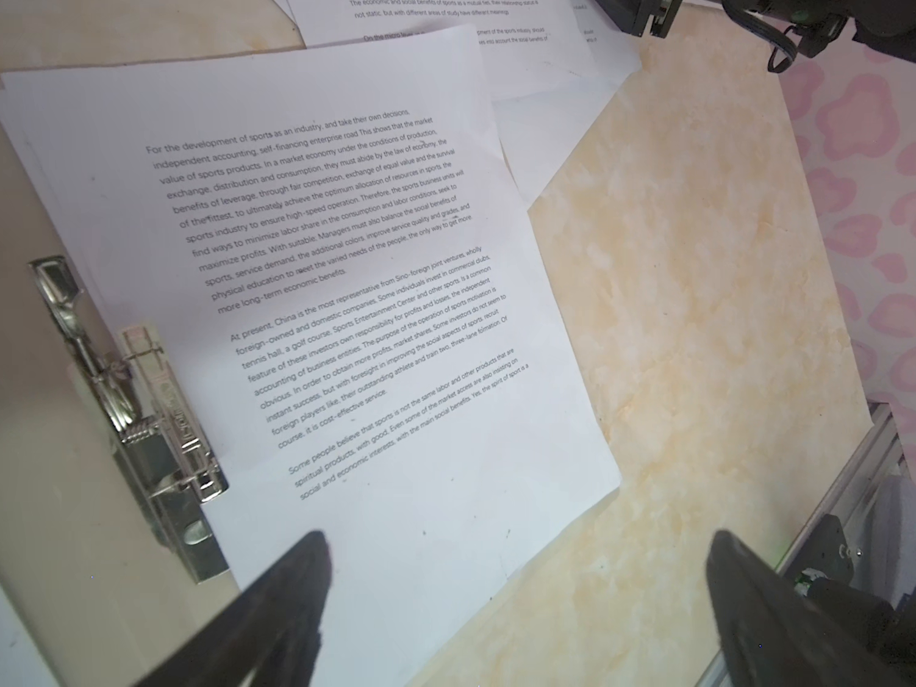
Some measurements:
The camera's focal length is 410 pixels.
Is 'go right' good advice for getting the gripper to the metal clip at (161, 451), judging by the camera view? no
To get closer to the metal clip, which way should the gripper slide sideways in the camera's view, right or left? left
